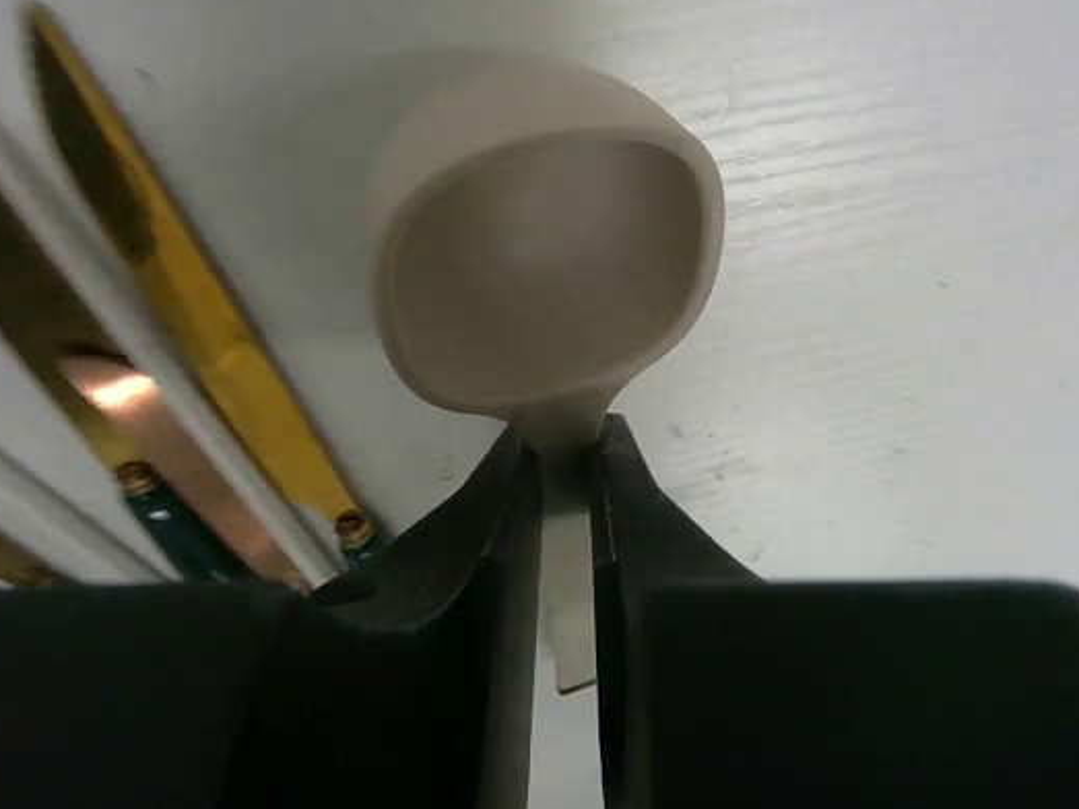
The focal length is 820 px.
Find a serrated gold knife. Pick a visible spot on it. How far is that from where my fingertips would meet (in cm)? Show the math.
Where the fingertips would meet: pixel (571, 433), depth ≈ 14.9 cm
Serrated gold knife: pixel (108, 162), depth ≈ 13.2 cm
Forward = object depth − fingertip depth = 13.2 − 14.9 = -1.7 cm
Right of the fingertips ≈ -7.5 cm
Down from the fingertips ≈ -4.6 cm
Total distance = √(forward² + right² + down²) = √((-1.7)² + (-7.5)² + (-4.6)²) = 9.0 cm
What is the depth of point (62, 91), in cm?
12.5
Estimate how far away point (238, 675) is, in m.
0.03
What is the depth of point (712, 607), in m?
0.03
